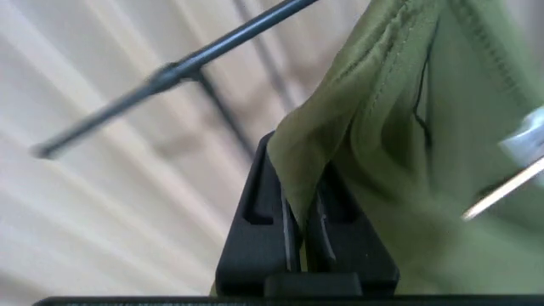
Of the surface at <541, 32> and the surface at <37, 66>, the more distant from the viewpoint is the surface at <541, 32>.
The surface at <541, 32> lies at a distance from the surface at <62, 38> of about 115.9 centimetres.
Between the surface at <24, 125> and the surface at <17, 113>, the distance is 3.4 centimetres.
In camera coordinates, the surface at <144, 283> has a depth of 117.3 centimetres.
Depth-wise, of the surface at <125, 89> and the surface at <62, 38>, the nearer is the surface at <62, 38>.
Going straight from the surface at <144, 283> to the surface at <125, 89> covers 90.7 centimetres.
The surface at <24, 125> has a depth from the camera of 67.2 centimetres.
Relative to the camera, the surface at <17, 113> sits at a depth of 65.1 centimetres.
